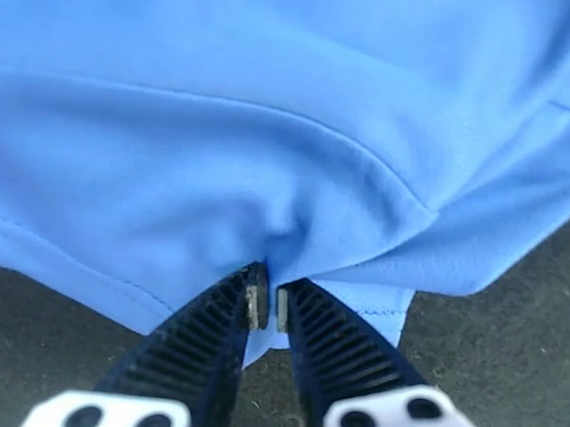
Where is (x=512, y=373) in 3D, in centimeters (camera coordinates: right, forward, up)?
(7.8, 14.7, -5.5)

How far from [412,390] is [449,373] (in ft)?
0.261

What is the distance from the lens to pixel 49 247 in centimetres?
13.6

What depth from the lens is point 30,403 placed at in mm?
182

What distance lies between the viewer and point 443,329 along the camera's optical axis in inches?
5.44

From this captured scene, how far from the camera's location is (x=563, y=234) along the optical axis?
116mm

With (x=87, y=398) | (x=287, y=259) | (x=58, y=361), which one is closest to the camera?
(x=87, y=398)

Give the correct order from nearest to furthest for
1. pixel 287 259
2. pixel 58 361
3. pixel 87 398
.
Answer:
pixel 87 398 < pixel 287 259 < pixel 58 361

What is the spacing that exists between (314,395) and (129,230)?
0.076 meters

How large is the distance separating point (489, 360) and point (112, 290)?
128 mm

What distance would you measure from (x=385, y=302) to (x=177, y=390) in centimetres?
7.1

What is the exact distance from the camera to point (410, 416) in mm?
75

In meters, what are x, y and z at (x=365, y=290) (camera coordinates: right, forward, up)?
(0.024, 0.130, -0.024)

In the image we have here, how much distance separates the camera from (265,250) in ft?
0.428

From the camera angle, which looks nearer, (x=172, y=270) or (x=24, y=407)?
(x=172, y=270)

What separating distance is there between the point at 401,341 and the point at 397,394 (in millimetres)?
68

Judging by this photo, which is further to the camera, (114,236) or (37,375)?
(37,375)

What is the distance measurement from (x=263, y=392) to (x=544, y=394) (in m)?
0.101

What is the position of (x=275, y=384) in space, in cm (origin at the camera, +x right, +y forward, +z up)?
(-0.4, 16.5, -6.6)

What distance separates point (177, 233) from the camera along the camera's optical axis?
130 millimetres

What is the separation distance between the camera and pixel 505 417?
0.523 ft

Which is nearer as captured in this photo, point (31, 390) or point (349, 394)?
point (349, 394)

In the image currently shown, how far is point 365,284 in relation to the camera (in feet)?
0.423
